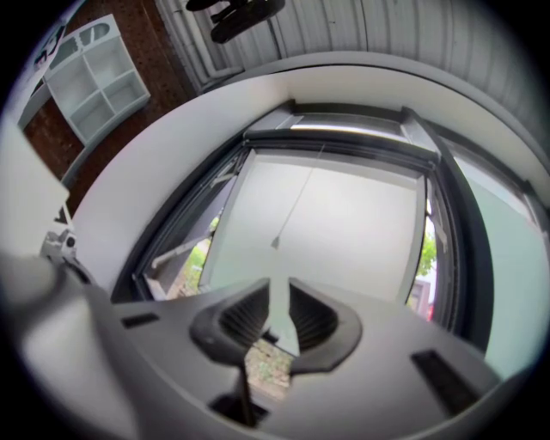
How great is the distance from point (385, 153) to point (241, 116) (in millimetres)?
705

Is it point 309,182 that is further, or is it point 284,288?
point 309,182

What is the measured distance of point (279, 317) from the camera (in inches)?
16.47

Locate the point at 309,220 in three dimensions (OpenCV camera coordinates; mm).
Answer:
(123, 15, 484)

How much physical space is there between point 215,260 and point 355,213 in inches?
26.22

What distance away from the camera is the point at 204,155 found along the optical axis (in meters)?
0.51

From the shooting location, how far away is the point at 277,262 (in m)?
0.49

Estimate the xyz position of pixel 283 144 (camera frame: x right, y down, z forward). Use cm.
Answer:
(2.4, -30.9, 51.6)

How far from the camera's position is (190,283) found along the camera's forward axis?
173.9cm

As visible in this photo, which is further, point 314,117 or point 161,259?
point 314,117

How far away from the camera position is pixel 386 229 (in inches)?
14.53

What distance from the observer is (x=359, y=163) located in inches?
17.14

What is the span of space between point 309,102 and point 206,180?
107.2cm

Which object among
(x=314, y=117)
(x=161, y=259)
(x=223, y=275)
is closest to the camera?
(x=161, y=259)

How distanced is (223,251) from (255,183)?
0.37 metres

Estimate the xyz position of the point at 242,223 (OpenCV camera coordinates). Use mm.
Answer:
(-163, 35, 595)

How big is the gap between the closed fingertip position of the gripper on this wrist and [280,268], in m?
0.40

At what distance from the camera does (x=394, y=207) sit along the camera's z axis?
1.219 feet

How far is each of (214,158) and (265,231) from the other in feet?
1.33

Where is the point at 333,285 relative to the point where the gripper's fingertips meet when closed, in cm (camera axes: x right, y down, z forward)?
(19.7, 18.5, 28.6)

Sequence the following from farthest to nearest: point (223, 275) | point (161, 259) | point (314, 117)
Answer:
point (314, 117) → point (223, 275) → point (161, 259)

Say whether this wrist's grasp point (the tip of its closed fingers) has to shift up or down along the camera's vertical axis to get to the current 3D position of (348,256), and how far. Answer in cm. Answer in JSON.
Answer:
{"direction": "down", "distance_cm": 8.4}

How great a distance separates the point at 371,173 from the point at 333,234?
0.29m

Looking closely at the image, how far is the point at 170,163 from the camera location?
0.39 meters

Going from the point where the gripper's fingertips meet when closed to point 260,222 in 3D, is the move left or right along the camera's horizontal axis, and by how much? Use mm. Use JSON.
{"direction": "left", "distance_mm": 66}

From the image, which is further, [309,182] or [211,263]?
[211,263]

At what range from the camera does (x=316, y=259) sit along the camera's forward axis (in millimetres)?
439
